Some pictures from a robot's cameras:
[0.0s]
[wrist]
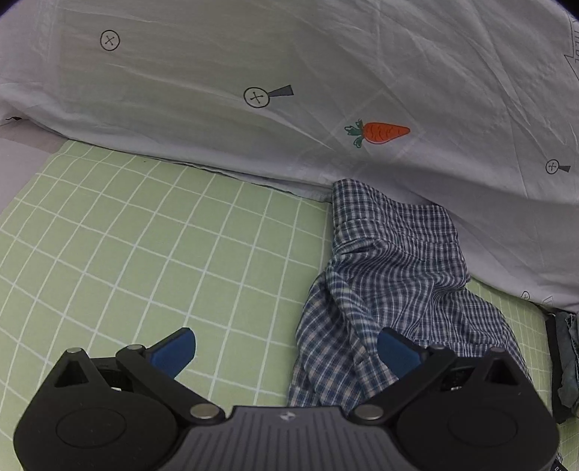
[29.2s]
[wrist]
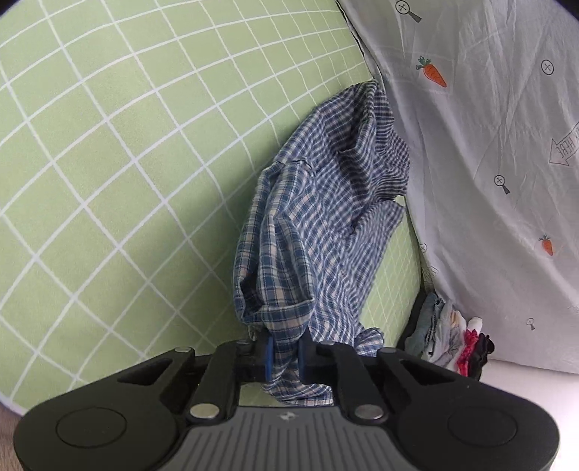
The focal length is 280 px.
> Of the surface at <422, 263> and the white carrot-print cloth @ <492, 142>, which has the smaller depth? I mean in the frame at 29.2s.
white carrot-print cloth @ <492, 142>
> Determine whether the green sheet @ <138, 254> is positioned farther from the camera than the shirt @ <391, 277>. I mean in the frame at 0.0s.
nope
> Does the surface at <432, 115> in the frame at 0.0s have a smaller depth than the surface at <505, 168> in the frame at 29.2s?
yep
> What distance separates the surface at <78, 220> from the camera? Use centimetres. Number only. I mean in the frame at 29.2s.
17.3
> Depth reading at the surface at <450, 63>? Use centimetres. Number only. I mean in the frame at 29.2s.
36.7
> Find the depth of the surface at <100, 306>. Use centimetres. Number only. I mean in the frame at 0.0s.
19.6
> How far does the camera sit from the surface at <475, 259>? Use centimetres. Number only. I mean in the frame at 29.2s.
62.6
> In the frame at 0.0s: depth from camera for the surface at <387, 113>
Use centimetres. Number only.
27.4
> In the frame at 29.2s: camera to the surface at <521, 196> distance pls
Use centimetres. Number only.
44.5
